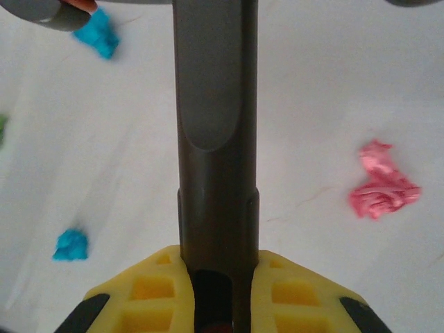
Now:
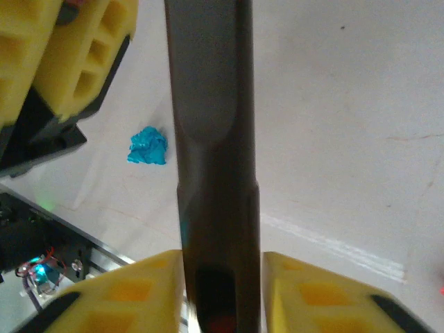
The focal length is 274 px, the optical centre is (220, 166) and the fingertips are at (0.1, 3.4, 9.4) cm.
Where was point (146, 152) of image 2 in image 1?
[69, 251]
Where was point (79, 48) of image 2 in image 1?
out of view
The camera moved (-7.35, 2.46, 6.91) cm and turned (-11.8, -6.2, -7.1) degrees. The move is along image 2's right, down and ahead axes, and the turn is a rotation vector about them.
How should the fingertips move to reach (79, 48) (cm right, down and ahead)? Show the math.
Same point in image 1: out of view, so can't triangulate
Depth ~ 8.1 cm
Right of the camera = (x - centre x) * depth / focal length = (79 - 220) * 8.1 / 274 = -4.2 cm
Down from the camera = (y - centre y) * depth / focal length = (48 - 166) * 8.1 / 274 = -3.5 cm
Offset = (right, down, depth) - fingertips = (-4.2, -3.5, 8.1) - (0.1, 3.4, 9.4) = (-4.3, -6.9, -1.3) cm
Between the fingers? no
